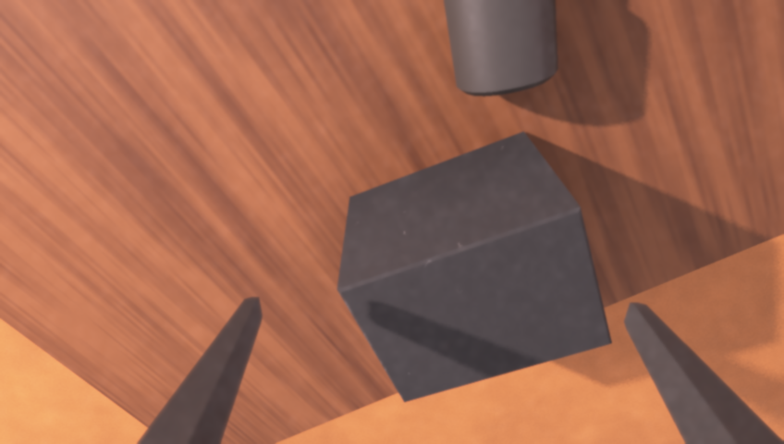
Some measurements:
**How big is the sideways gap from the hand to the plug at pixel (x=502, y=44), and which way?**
Right by 1.6 centimetres

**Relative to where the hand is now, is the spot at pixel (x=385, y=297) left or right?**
Left

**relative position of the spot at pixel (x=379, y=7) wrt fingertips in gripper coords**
Left by 1.7 centimetres, up by 5.6 centimetres, forward by 7.1 centimetres

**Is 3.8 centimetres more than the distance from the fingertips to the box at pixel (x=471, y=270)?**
Yes

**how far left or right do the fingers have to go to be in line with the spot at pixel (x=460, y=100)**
Right by 1.0 centimetres

